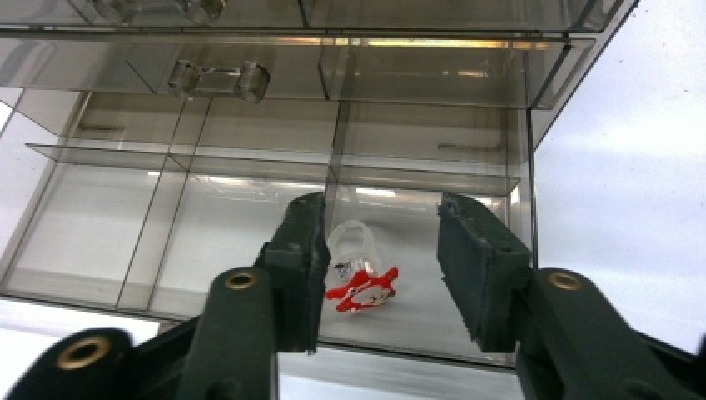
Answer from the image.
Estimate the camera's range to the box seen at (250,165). 6.7 inches.
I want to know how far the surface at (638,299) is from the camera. That's 5.2 inches.
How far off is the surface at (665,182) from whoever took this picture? Close to 5.8 inches.
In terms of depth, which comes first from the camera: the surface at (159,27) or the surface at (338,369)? I'd say the surface at (159,27).
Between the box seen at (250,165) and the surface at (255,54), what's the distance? 2.6 inches or so.
